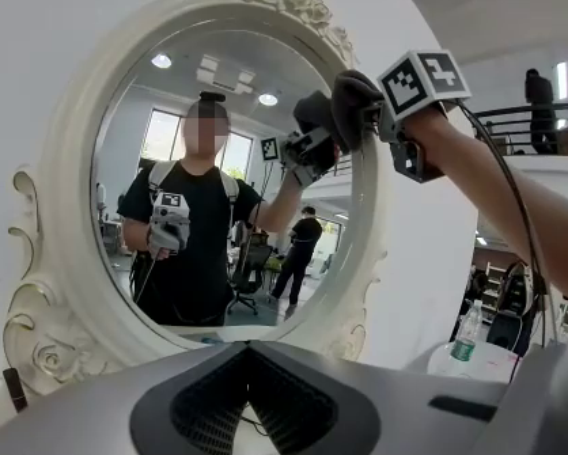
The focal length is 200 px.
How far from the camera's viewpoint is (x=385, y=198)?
0.410 meters

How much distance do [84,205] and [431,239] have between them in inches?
32.11

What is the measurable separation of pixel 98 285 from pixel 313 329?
342 millimetres

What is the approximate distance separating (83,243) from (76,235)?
0.011 meters

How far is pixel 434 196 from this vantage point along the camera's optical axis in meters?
0.588

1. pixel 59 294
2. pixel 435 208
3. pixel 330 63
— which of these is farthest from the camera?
pixel 435 208

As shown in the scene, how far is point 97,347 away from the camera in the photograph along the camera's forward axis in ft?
0.522

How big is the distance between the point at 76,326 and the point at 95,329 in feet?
0.086

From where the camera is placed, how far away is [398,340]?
573 mm

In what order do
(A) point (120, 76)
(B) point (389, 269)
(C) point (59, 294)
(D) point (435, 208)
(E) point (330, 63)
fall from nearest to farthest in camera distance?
1. (C) point (59, 294)
2. (A) point (120, 76)
3. (E) point (330, 63)
4. (B) point (389, 269)
5. (D) point (435, 208)

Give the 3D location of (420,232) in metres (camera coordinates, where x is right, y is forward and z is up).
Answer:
(0.384, 0.541, -0.010)

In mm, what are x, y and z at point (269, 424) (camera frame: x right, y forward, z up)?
(-3, 76, -97)

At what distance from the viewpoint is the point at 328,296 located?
0.378 metres

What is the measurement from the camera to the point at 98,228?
0.609 ft

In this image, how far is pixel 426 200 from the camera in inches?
21.59

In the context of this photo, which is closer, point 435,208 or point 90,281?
point 90,281

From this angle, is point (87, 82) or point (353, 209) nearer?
point (87, 82)

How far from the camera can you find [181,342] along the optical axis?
0.250 meters

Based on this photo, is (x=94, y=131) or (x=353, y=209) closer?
(x=94, y=131)

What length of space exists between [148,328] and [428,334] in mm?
1103

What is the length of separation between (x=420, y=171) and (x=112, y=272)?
43.4 centimetres

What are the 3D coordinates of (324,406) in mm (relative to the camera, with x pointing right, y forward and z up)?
(16, 55, -60)

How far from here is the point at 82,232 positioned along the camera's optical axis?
0.151 meters
